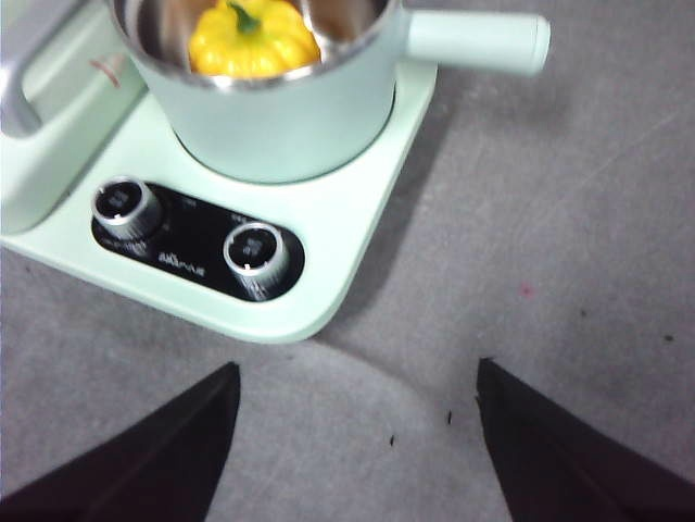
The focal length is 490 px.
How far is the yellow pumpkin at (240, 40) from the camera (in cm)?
29.2
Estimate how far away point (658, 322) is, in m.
0.316
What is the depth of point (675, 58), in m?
0.409
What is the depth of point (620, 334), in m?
0.314
